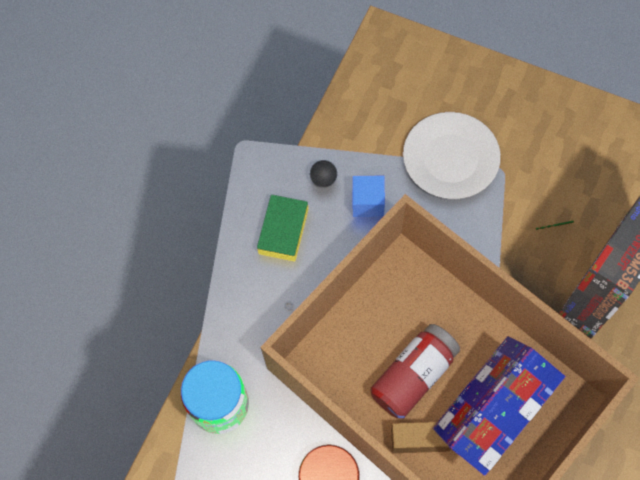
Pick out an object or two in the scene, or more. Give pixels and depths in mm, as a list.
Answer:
- sponge (282, 227): 1434 mm

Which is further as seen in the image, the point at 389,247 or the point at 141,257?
the point at 141,257

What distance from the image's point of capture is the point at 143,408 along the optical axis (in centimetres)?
222.9

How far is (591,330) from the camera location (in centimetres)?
126.3

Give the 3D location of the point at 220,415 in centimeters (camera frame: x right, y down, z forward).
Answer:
(-13.2, 23.2, 126.0)

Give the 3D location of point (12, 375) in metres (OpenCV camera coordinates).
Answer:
(-0.732, 0.322, 2.265)

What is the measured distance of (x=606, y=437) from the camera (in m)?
1.336

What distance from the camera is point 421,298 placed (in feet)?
4.640

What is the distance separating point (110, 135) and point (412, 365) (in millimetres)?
1437

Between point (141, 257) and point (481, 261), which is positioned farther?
point (141, 257)

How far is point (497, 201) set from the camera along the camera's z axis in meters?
1.473

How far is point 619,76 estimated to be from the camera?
2530mm

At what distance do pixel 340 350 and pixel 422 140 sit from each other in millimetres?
364

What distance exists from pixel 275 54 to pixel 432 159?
118.3cm

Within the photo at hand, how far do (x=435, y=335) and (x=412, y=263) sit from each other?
0.143m

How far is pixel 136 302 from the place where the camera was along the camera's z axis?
2.326 meters

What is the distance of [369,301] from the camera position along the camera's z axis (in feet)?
4.640

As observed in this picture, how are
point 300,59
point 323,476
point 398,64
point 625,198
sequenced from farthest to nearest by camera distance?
point 300,59
point 398,64
point 625,198
point 323,476
